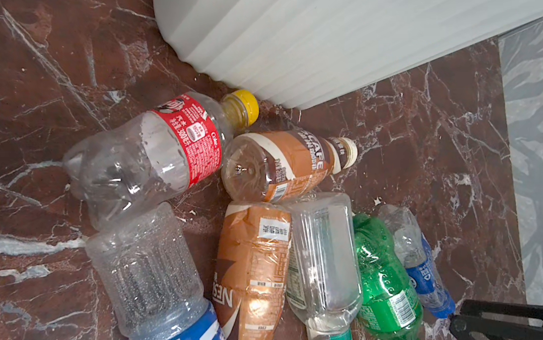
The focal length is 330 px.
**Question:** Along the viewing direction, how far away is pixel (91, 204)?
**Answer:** 0.197 meters

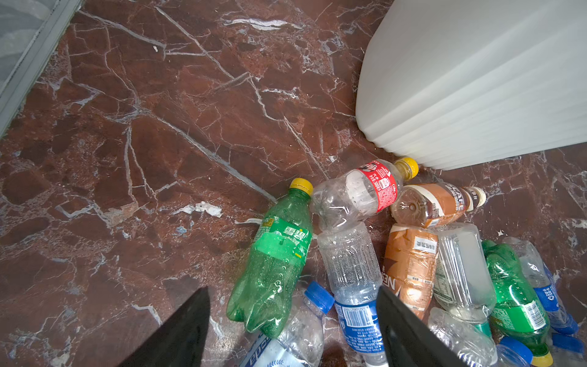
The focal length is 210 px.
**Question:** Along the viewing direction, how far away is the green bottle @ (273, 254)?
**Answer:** 0.208 meters

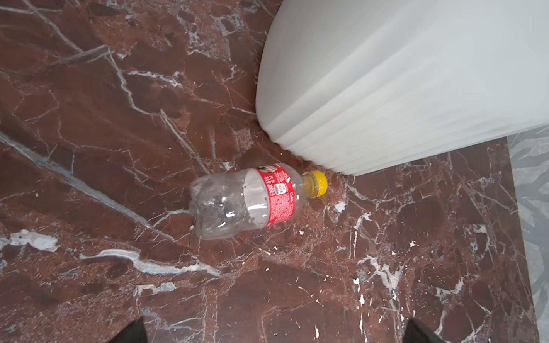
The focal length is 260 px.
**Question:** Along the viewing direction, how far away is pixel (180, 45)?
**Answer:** 0.323 meters

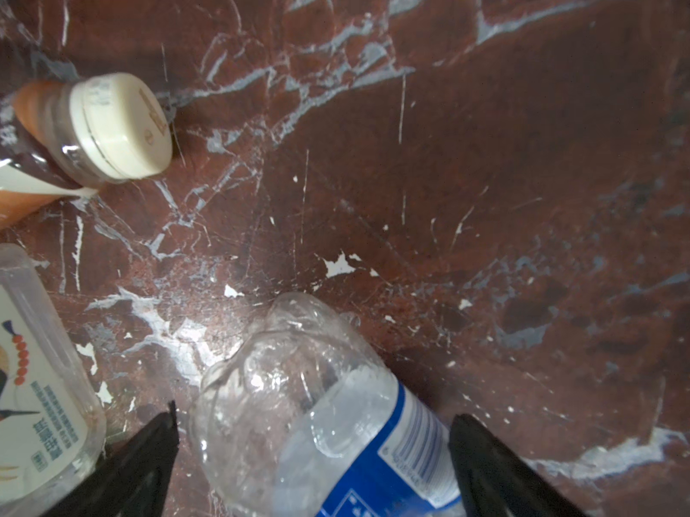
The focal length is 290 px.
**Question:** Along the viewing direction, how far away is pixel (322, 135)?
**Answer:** 0.113 meters

